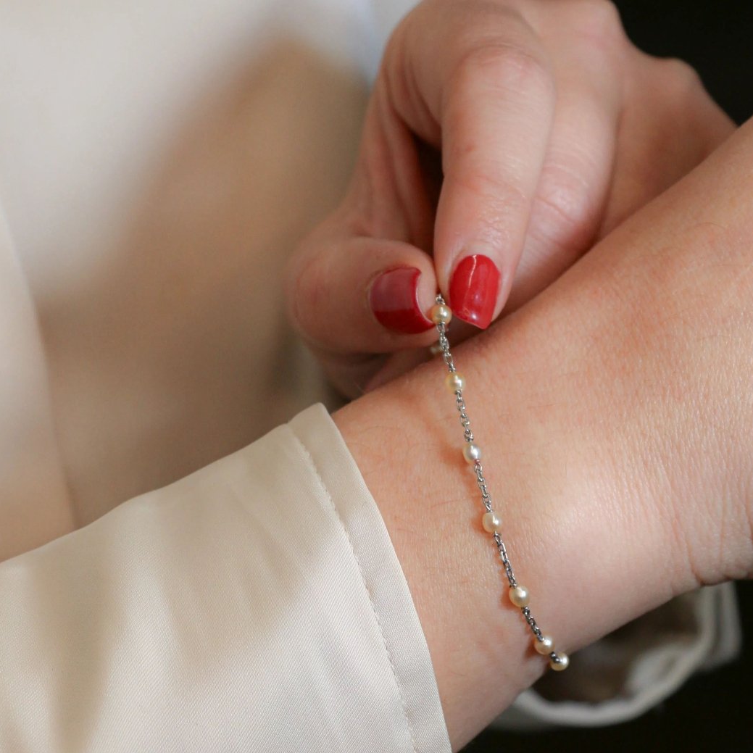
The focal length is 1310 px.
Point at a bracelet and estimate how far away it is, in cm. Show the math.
Position in the image: (489, 512)
Edge pixels: (437, 297), (551, 668)
Size in the image = √((551 - 437)² + (668 - 297)²) = 388 px
Real size ≈ 5.8 cm
Depth = focal length · real size / size in the image = 1310 · 5.8 / 388 = 19.6 cm
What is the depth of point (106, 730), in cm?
16.7
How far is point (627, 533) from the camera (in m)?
0.197
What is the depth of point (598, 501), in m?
0.196
